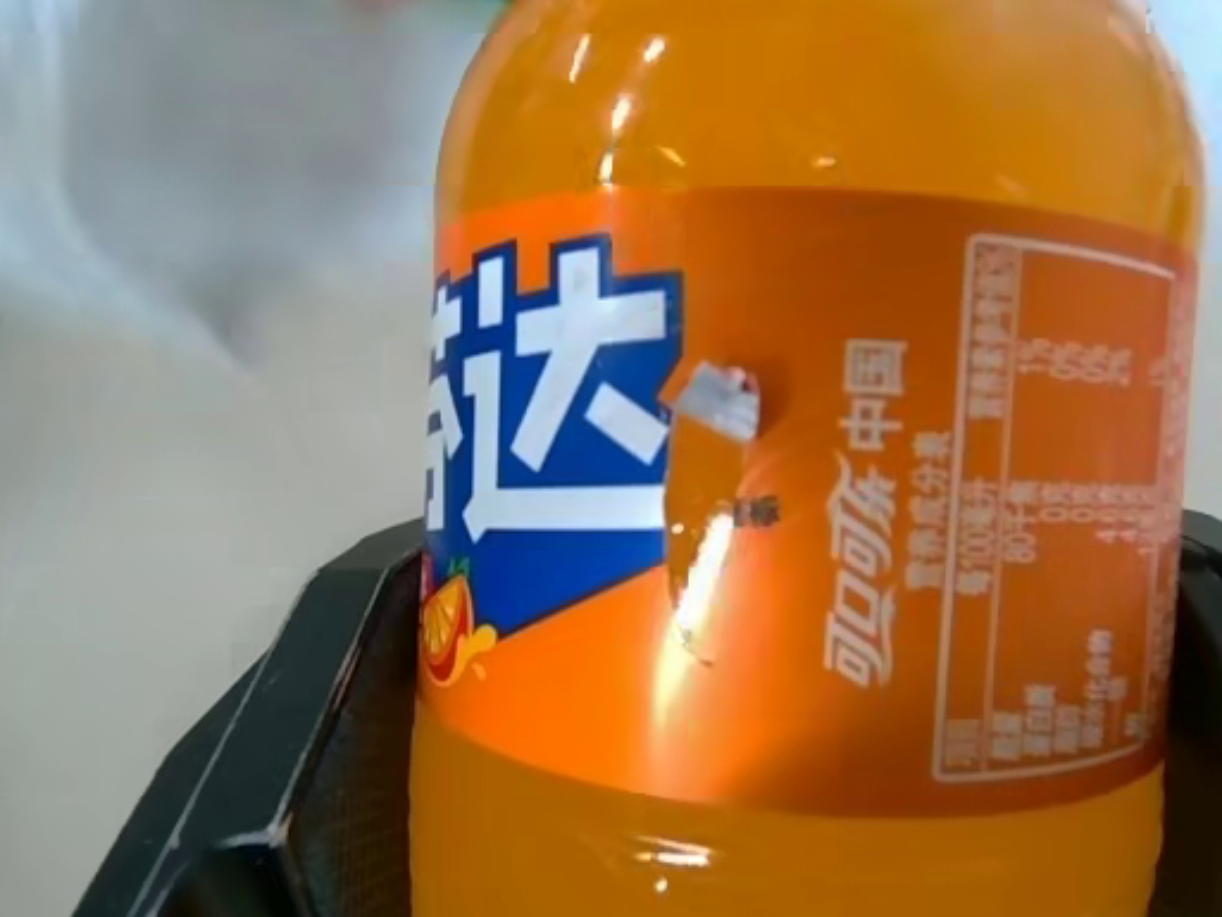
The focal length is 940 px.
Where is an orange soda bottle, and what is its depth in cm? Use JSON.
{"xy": [808, 358], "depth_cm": 5.6}
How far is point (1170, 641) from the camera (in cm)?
6.8
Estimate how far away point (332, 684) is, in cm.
6.5
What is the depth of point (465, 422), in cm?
6.6
